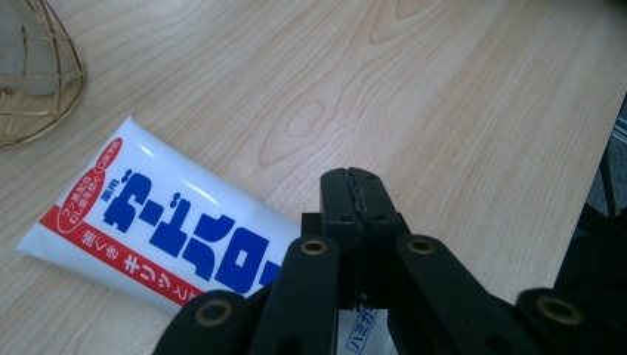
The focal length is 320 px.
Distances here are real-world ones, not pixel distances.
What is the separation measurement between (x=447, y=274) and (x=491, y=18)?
0.667 ft

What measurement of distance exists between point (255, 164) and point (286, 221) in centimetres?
4.7

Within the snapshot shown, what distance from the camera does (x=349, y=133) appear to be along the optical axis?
156 mm

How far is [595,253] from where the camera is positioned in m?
0.208

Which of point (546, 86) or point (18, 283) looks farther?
point (546, 86)

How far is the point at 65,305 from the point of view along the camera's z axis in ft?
0.374

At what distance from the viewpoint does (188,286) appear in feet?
0.327

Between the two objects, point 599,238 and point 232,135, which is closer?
point 232,135

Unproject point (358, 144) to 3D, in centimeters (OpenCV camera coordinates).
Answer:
(2.1, -1.6, 15.4)

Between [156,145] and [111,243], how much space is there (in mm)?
40

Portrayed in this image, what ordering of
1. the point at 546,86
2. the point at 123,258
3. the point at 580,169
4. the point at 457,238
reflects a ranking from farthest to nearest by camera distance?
the point at 546,86 > the point at 580,169 > the point at 457,238 > the point at 123,258

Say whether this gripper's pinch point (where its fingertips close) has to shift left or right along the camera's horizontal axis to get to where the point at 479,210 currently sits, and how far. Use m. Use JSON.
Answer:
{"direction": "right", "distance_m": 0.067}

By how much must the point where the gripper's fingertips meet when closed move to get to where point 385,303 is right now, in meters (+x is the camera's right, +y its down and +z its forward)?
(0.008, 0.024, -0.033)

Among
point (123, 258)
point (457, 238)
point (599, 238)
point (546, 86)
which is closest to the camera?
point (123, 258)

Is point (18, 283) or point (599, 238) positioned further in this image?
point (599, 238)

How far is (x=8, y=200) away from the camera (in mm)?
126

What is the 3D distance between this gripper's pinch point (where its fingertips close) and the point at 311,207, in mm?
28

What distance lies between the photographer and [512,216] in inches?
5.80

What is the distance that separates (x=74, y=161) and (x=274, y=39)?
113 mm

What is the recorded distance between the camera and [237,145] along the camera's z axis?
147 mm

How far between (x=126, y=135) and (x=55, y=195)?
0.039 metres

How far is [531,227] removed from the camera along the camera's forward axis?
14.6 centimetres

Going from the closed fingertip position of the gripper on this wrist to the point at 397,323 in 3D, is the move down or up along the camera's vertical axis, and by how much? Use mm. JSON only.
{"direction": "down", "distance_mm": 27}

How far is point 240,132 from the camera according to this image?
0.492 ft

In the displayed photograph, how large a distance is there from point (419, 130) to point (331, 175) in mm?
72

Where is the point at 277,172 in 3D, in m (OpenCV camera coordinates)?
(-0.016, -0.002, 0.144)

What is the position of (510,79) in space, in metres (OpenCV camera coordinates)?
(0.113, -0.057, 0.182)
